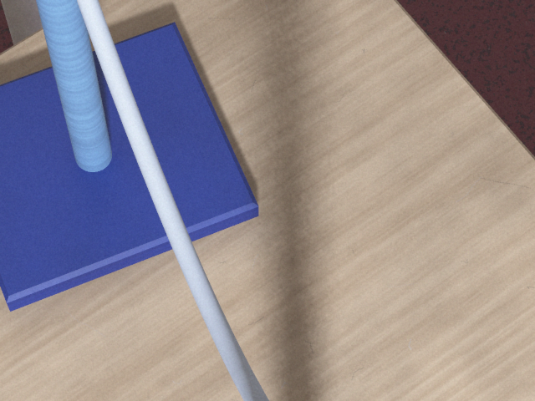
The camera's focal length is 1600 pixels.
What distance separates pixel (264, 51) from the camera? Around 75.2 centimetres.
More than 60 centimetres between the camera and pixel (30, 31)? Yes.
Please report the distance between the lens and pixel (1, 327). Around 69.7 centimetres.
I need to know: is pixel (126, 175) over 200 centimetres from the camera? No.
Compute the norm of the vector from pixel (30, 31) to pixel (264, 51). Around 59.2 centimetres.
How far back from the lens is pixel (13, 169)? Around 71.1 centimetres.
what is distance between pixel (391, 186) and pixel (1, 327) Around 18.5 centimetres.
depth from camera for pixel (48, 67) Around 74.8 centimetres.
